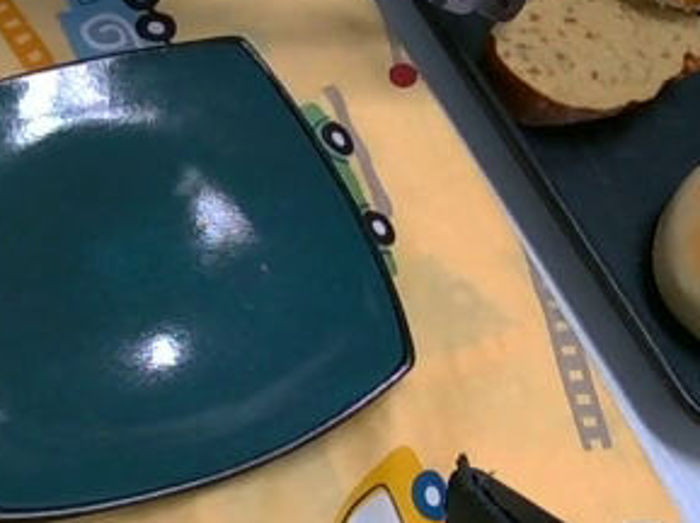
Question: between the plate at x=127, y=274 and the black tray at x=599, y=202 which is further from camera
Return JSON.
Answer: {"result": "black tray"}

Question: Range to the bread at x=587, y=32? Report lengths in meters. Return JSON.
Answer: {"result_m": 0.47}

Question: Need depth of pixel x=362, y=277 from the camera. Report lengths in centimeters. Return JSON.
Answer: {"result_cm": 37}

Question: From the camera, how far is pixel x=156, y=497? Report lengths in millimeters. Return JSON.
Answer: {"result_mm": 315}

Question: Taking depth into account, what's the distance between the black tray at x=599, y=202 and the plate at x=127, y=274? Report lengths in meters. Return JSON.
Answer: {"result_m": 0.22}

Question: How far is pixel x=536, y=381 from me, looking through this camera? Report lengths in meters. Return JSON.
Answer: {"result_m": 0.39}

